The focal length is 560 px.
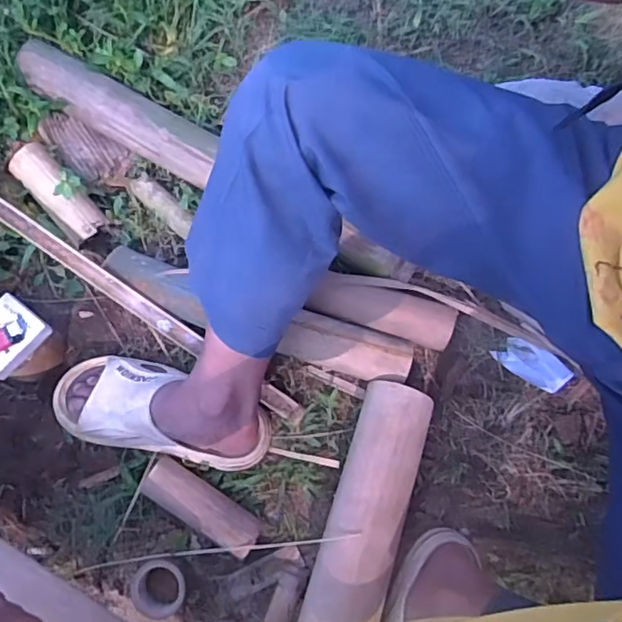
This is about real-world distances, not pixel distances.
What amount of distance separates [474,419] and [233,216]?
445mm

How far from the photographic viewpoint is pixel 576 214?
470 mm

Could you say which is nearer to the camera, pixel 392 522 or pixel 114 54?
pixel 392 522

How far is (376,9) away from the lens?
86.1 cm

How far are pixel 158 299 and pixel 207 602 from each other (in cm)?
38.0

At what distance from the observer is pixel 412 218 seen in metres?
0.51

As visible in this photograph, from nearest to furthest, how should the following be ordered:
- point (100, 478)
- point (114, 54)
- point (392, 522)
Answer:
1. point (392, 522)
2. point (100, 478)
3. point (114, 54)

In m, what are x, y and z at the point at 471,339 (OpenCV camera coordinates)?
(0.225, 0.040, 0.790)

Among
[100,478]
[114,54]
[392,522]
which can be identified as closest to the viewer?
[392,522]

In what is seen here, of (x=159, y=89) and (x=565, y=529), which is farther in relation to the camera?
(x=159, y=89)

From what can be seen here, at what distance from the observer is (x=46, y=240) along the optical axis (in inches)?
27.76

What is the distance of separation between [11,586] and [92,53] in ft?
2.16

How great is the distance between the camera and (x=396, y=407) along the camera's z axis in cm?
69.3

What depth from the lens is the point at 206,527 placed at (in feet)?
2.22

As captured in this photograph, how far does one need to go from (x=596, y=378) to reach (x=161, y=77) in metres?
0.68

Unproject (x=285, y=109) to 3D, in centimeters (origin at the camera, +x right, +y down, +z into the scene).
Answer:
(-2.1, -16.4, 46.0)

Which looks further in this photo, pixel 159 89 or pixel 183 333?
pixel 159 89

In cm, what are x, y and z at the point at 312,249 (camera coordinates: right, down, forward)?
(0.2, -6.0, 54.8)

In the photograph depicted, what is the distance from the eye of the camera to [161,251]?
78.3 centimetres

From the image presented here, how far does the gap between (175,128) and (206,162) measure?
0.07m

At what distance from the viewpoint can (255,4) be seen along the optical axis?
86.9 centimetres

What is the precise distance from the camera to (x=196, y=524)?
2.224 ft

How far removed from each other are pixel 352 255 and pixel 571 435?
37.9 cm
